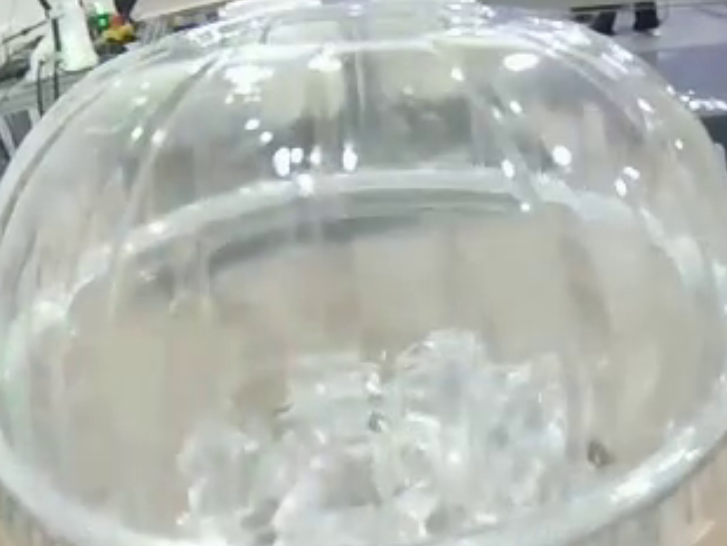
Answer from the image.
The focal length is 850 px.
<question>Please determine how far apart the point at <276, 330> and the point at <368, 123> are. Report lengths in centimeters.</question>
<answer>2.3 cm</answer>
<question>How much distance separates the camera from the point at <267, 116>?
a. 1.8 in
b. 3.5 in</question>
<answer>b.</answer>
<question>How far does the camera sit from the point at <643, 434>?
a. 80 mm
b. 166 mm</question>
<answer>a.</answer>
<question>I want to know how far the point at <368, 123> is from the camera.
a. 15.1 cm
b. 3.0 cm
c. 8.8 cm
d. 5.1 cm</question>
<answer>c.</answer>
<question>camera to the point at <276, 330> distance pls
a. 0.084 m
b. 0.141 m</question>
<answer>a.</answer>
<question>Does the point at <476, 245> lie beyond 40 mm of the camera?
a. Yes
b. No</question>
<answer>a.</answer>
